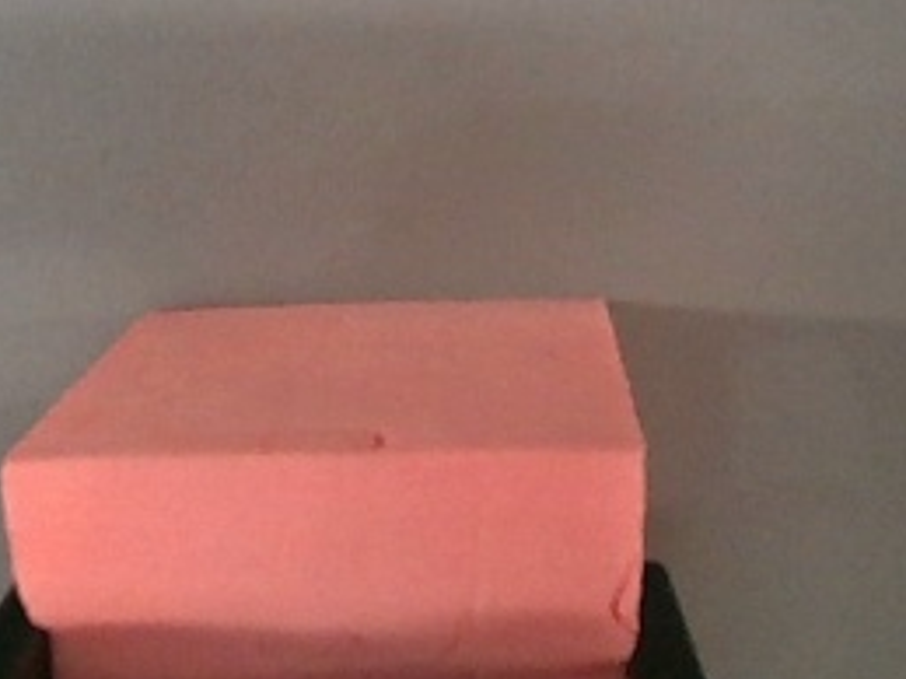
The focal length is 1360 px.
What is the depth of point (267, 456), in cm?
13.2
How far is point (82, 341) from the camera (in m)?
0.19
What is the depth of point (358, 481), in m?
0.13
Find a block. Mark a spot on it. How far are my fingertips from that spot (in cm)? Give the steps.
Where the fingertips would meet: pixel (349, 664), depth ≈ 16.4 cm
Block: pixel (327, 540), depth ≈ 13.2 cm
Ahead = object depth - fingertip depth = 13.2 - 16.4 = -3.2 cm
Right of the fingertips ≈ 0.0 cm
Down from the fingertips ≈ -2.4 cm
Distance = sqrt(ahead^2 + right^2 + down^2) = sqrt((-3.2)^2 + 0.0^2 + (-2.4)^2) = 4.0 cm
